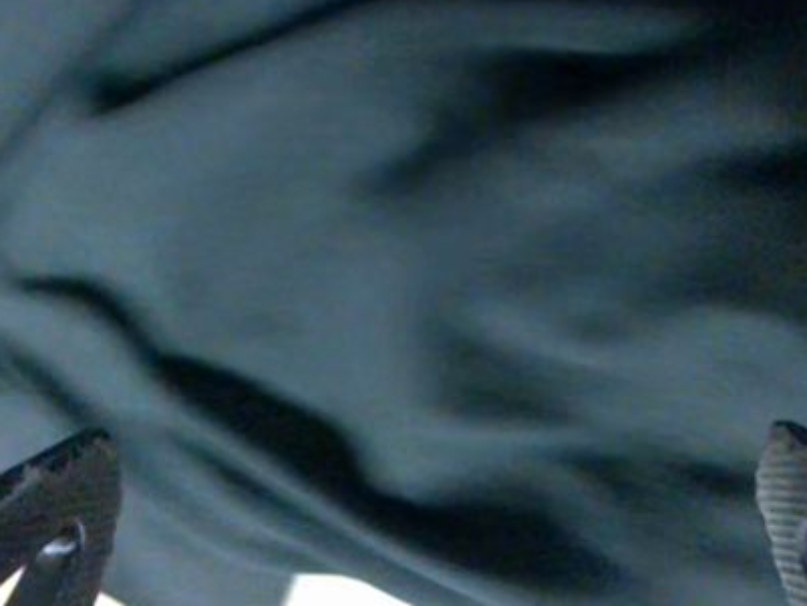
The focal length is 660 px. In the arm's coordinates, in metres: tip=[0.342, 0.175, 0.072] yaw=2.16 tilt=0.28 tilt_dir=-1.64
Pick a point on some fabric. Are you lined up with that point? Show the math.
Fabric: at (419, 192)
Where the gripper would land: (504, 289)
Error right in the image ≈ -0.024 m
Error up in the image ≈ 0.026 m
Image right, in the arm's axes = (cos(yaw), sin(yaw)) = (cos(2.16), sin(2.16)) = (-0.556, 0.831)
Image up, in the arm's axes = (-sin(yaw), cos(yaw)) = (-0.831, -0.556)
Move = error right × image right + error up × image up = -0.024 × (-0.556, 0.831) + 0.026 × (-0.831, -0.556) = (-0.008, -0.034) m
Goal = tip + move = (0.342, 0.175) + (-0.008, -0.034) = (0.334, 0.141) m
Distance to move = √((-0.008)² + (-0.034)²) = 0.035 m
Lined up (within 0.02 m)? 0.035 ≥ 0.02, so no
